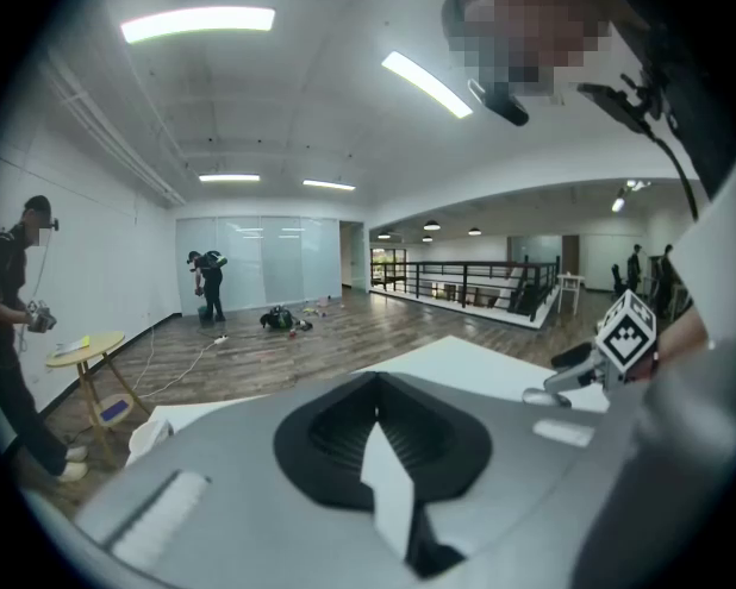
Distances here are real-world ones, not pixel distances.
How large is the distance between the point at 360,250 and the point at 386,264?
3.122ft

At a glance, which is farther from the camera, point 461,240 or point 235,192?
point 461,240

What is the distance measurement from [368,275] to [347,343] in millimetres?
3323

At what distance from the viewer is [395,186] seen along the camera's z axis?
3888 millimetres

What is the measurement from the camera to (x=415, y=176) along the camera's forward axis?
3339 mm

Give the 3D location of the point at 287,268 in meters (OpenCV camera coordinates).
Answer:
(-1.948, -0.629, 4.148)

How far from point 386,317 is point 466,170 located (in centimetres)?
285.3

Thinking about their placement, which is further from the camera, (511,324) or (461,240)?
(461,240)

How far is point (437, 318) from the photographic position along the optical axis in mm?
2872

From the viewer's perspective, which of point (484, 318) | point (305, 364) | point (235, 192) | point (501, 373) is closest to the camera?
point (501, 373)

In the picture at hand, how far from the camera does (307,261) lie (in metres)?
4.361

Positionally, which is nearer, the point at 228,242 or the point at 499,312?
the point at 499,312

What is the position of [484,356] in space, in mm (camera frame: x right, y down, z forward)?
(330, 179, 448)

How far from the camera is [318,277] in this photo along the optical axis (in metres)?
4.557

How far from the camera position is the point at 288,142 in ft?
8.877

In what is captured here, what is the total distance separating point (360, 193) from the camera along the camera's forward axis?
15.630 ft

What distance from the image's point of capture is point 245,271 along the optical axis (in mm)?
3683

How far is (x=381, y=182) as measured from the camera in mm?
4303

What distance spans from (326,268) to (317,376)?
3.467 m

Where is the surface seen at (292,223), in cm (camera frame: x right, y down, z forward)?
(-184.4, -173.0, 403.4)

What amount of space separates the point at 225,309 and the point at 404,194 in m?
4.865

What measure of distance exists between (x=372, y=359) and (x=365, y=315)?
4.754 feet

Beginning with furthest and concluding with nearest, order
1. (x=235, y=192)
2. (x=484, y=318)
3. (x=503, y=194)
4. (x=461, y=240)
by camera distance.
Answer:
(x=461, y=240)
(x=235, y=192)
(x=484, y=318)
(x=503, y=194)
